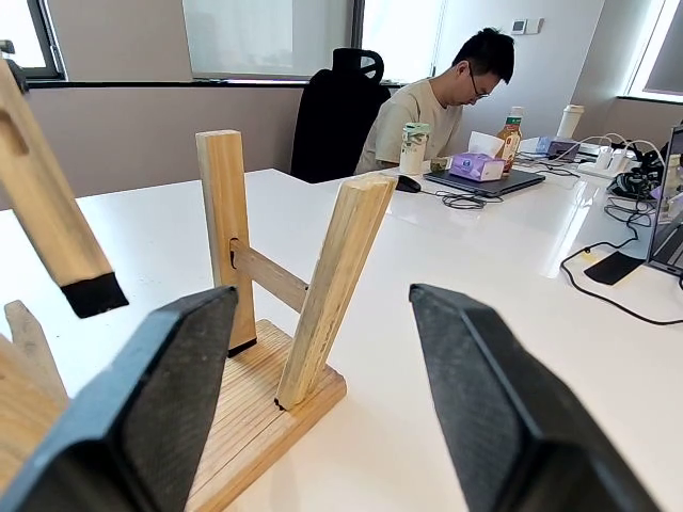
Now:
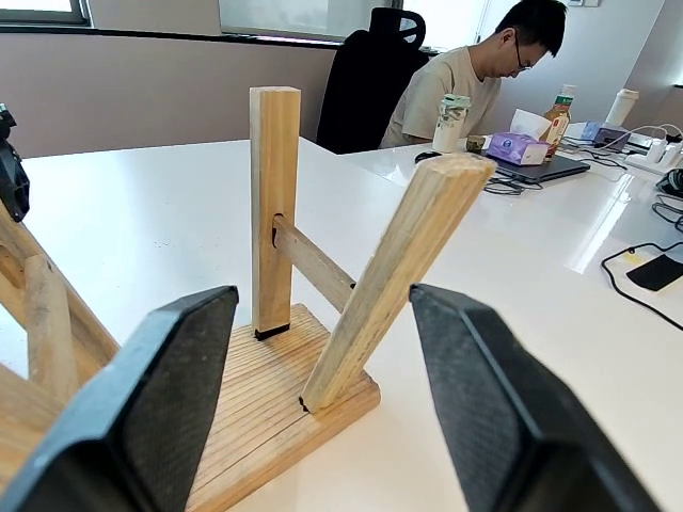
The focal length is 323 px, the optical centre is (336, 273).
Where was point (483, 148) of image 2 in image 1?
[446, 169]
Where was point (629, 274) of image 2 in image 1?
[586, 272]
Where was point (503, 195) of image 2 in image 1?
[468, 210]
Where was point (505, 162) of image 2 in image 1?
[467, 180]
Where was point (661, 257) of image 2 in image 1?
[615, 254]
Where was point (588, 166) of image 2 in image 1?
[543, 177]
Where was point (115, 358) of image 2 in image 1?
on the gripper
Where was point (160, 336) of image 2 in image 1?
on the gripper
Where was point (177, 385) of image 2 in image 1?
on the gripper
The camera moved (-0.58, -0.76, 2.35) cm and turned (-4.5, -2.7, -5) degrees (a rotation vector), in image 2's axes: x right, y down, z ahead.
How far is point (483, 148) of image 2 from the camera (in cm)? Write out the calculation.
In image 1: (446, 169)
Lens distortion: small
Corrected for the turn = (446, 169) rotated by (4.5, 2.7, 5) degrees = (477, 149)
Shift in x = 477 - 483 = -6 px, too small to triangulate
Estimated depth: about 92.0 cm
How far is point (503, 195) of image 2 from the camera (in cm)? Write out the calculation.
In image 1: (468, 210)
Lens distortion: small
Corrected for the turn = (468, 210) rotated by (4.5, 2.7, 5) degrees = (495, 195)
Shift in x = 495 - 503 = -8 px, too small to triangulate
Estimated depth: about 68.3 cm
